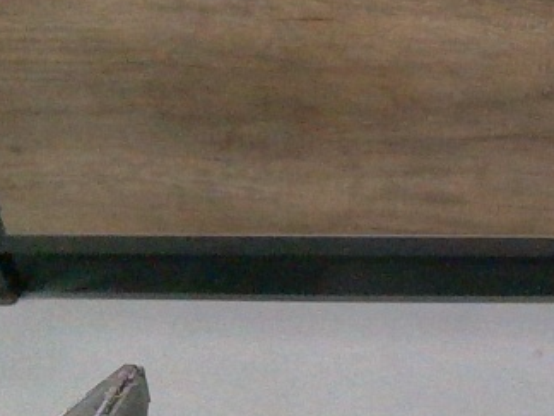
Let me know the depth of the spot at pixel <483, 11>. about 28.9 inches
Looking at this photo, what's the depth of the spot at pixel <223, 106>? about 32.8 inches
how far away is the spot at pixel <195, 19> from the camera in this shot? about 30.9 inches
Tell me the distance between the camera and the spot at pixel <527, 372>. about 32.8 inches
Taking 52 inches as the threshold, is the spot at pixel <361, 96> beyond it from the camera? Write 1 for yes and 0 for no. 0
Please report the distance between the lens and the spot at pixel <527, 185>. about 32.7 inches
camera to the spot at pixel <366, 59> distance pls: about 30.6 inches
